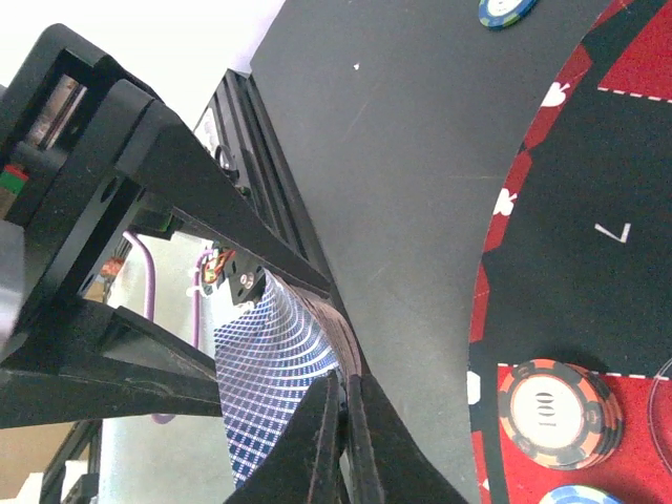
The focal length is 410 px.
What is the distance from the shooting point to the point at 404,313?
0.251 m

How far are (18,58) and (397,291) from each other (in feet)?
1.985

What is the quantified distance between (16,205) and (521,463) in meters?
0.205

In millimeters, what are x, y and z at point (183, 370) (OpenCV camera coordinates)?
(-54, 42, 148)

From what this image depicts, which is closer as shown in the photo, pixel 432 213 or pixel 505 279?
pixel 505 279

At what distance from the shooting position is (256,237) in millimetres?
124

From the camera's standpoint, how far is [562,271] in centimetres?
18.4

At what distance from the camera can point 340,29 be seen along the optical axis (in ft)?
1.311

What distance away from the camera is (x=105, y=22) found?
54.0 centimetres

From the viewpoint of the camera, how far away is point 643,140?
172mm

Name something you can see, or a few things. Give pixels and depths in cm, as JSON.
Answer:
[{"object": "desk", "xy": [389, 137], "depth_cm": 30.4}]

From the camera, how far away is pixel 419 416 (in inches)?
8.84

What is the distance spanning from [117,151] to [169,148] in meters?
0.012

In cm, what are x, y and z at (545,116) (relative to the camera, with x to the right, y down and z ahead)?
(11.0, -7.1, 20.9)

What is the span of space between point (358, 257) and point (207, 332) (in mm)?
224

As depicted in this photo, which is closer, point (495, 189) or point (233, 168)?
point (495, 189)

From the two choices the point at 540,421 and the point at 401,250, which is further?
the point at 401,250

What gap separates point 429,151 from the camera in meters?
0.268
